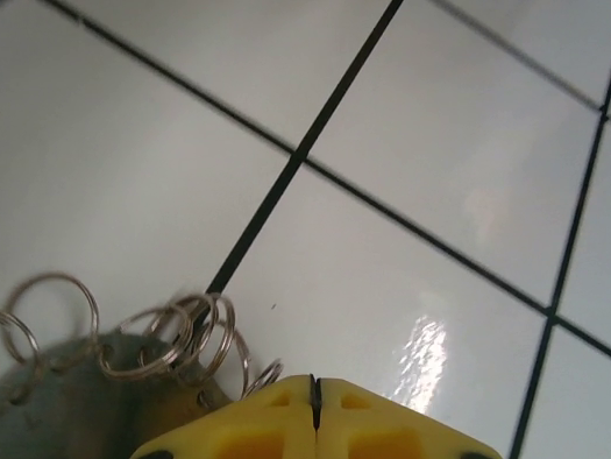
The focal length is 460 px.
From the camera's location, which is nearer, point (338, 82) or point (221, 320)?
point (221, 320)

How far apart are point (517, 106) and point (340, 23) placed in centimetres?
7.7

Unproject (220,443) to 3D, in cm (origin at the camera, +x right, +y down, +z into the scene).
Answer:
(-1.3, 3.3, 7.0)

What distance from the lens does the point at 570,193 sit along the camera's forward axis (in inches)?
6.88

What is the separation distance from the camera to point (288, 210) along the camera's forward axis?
139 millimetres

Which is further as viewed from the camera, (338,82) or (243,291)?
(338,82)

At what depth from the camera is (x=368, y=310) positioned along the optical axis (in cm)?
13.6

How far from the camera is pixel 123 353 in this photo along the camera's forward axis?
11.2 cm

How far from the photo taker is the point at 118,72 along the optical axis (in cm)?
13.9

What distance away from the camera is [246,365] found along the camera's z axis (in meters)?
0.121

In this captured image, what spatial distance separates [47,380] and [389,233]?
0.102 meters

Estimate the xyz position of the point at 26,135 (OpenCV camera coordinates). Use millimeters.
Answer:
(-76, -26, 125)

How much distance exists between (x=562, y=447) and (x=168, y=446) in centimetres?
12.8

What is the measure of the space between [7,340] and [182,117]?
0.076 metres

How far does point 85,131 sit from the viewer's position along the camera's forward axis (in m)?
0.130

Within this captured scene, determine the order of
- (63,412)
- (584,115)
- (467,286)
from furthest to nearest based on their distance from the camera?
(584,115) > (467,286) > (63,412)

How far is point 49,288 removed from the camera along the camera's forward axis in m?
0.114

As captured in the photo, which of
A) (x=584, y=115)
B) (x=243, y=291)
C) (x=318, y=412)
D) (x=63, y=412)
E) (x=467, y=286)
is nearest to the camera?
(x=318, y=412)

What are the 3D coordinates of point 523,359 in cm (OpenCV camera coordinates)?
(6.9, 4.1, 14.5)

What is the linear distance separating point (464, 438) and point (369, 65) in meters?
0.135

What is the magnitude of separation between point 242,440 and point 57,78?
0.116m

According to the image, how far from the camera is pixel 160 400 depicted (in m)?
0.111

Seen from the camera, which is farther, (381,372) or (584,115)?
(584,115)
